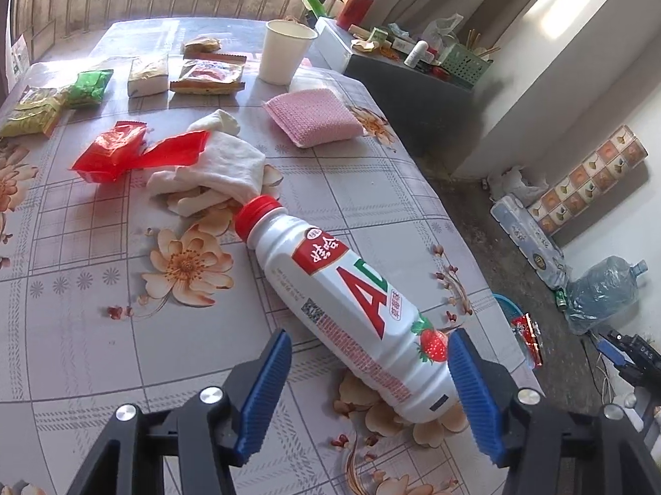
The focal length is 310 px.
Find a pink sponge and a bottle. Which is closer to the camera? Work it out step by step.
Pink sponge: pixel (313, 116), depth ≈ 31.3 cm
Bottle: pixel (333, 291), depth ≈ 18.6 cm
Comparison: 18.6 < 31.3
Answer: bottle
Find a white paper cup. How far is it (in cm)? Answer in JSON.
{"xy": [288, 39], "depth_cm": 31.0}
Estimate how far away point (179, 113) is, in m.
0.274
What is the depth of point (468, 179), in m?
1.433
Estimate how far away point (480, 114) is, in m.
1.159
